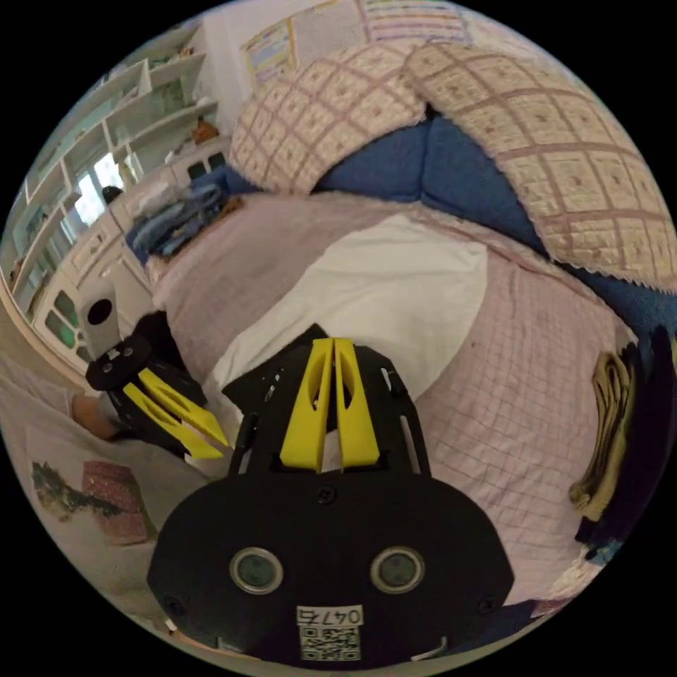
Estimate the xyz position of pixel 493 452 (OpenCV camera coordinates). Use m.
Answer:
(0.185, 0.133, 0.171)

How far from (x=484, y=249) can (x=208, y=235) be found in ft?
2.995

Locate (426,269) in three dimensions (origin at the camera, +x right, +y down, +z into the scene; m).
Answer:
(0.160, -0.133, 0.333)

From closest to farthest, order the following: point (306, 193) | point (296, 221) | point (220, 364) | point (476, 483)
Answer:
point (476, 483) < point (220, 364) < point (296, 221) < point (306, 193)

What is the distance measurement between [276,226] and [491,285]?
0.575 meters

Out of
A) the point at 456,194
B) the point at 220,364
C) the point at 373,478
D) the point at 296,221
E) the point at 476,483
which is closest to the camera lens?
the point at 373,478

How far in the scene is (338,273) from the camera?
1.169 ft

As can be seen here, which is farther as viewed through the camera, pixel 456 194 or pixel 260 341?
pixel 456 194

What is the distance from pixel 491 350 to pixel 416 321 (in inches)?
4.81

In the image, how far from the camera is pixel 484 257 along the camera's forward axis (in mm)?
332

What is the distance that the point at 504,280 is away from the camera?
0.964 feet

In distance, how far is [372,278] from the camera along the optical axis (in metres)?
0.339

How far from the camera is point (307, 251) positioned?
413mm

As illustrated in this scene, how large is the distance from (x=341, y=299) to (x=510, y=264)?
0.372m

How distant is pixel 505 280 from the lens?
29.3 cm

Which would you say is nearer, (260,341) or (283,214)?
(260,341)

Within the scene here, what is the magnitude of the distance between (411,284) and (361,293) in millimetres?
89

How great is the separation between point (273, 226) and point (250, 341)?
0.423m

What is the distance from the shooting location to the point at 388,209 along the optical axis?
491 mm

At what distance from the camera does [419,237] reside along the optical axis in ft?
1.284

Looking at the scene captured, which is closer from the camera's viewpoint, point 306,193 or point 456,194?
point 456,194

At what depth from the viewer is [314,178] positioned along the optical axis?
1.829 feet

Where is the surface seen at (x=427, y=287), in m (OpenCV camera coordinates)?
(0.148, -0.092, 0.311)
